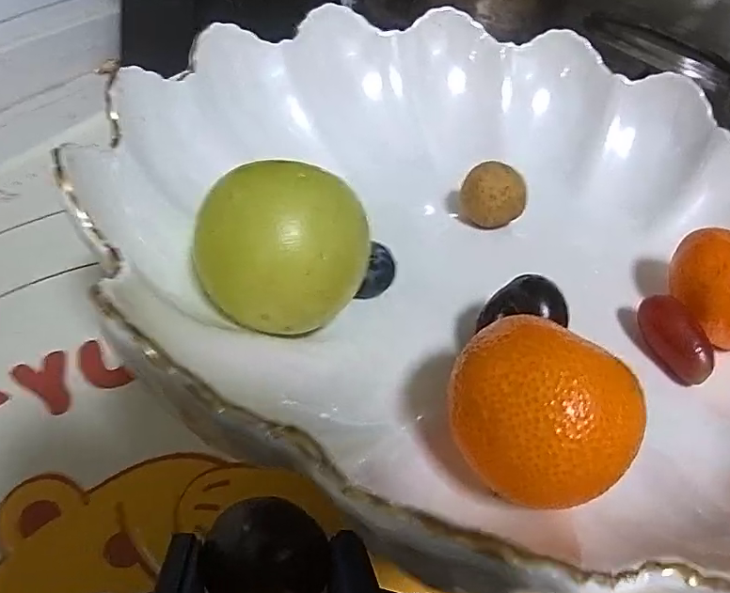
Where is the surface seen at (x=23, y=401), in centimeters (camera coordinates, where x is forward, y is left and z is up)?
(15.4, 10.4, -3.0)

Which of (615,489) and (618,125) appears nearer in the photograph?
(615,489)

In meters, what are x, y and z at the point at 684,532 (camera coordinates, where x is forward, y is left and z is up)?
(0.127, -0.087, -0.056)

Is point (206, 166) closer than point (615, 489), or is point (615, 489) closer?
point (615, 489)

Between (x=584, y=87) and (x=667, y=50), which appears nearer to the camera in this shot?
(x=584, y=87)

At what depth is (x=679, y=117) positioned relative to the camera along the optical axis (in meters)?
0.25

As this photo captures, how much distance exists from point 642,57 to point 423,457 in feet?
1.39

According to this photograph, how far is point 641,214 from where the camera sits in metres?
0.25

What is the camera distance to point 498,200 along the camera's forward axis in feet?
0.71

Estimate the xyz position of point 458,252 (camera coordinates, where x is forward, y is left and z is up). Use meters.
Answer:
(0.217, -0.035, 0.017)

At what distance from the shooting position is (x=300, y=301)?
0.493ft

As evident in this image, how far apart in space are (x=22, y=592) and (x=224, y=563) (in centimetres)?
5.8

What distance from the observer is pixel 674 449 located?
0.15 metres

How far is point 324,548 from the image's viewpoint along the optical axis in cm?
11.0

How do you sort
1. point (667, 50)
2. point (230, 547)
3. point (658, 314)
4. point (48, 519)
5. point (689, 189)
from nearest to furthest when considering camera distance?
point (230, 547) → point (48, 519) → point (658, 314) → point (689, 189) → point (667, 50)

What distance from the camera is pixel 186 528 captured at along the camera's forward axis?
0.427 feet

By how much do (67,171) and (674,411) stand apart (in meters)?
0.18

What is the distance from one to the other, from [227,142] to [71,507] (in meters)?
0.14

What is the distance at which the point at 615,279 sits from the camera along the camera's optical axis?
0.22 metres

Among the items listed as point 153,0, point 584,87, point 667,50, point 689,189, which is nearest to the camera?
point 689,189

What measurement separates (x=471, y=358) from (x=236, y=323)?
0.223ft

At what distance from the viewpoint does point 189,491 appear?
138 millimetres

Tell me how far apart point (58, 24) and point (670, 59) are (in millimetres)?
468
